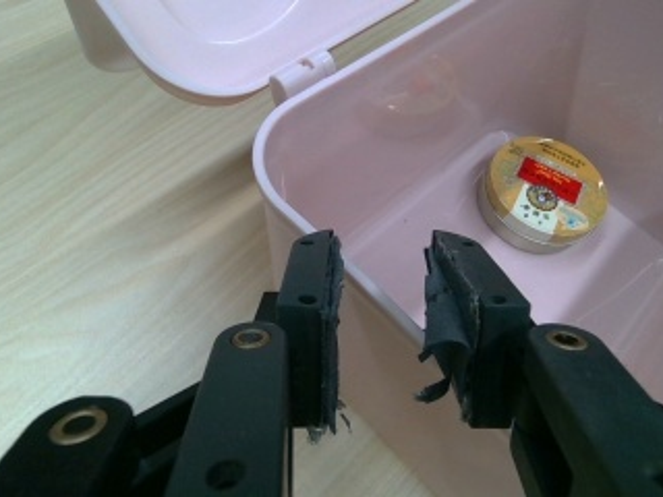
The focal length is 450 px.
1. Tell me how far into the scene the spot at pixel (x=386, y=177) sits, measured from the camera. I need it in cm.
Approximately 22.9 cm
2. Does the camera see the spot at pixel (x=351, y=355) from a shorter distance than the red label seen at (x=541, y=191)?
Yes
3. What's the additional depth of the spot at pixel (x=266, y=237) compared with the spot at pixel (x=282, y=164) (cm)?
Approximately 11.7 cm
